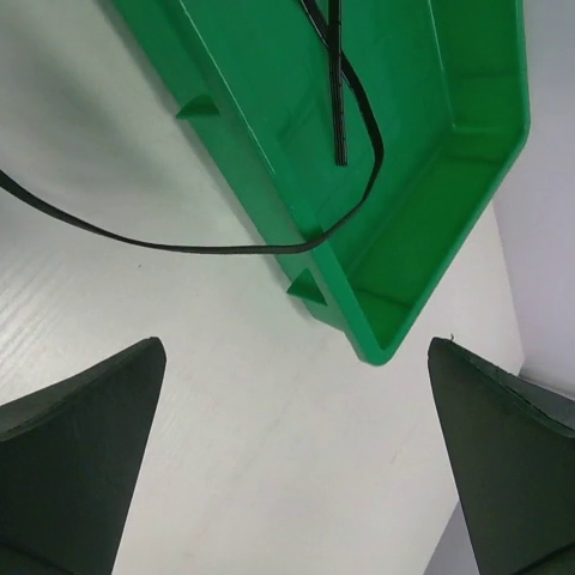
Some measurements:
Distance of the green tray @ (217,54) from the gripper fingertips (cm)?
Roughly 10.3 cm.
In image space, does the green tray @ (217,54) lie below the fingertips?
No.
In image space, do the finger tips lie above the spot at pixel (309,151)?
No.
